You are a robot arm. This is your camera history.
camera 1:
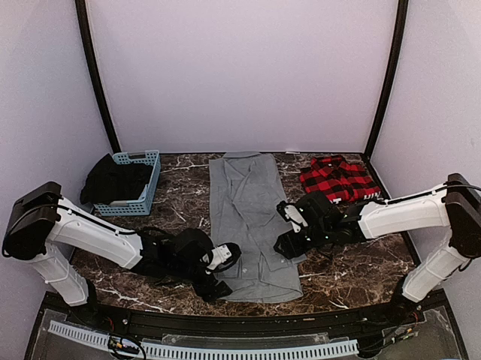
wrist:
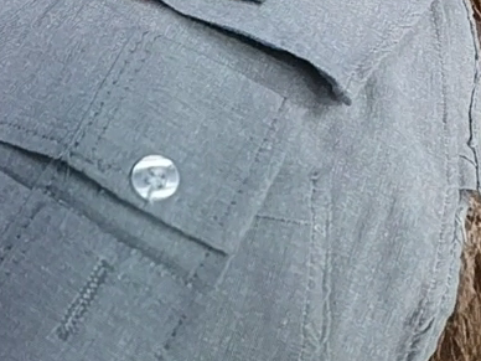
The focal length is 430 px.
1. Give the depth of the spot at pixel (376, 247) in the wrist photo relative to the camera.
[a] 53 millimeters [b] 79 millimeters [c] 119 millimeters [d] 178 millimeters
[c] 119 millimeters
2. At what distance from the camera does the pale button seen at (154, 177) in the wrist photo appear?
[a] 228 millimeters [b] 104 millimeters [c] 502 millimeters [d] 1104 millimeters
[b] 104 millimeters
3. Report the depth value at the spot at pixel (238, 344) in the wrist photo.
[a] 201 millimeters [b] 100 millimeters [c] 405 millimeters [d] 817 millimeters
[b] 100 millimeters
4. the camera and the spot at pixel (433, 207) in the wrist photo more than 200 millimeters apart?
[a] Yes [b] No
[b] No
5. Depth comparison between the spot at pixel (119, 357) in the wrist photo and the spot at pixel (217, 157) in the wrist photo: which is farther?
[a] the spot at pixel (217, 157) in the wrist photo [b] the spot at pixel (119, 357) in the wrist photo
[a] the spot at pixel (217, 157) in the wrist photo
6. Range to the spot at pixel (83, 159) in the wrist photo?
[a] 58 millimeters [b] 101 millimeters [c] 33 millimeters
[b] 101 millimeters
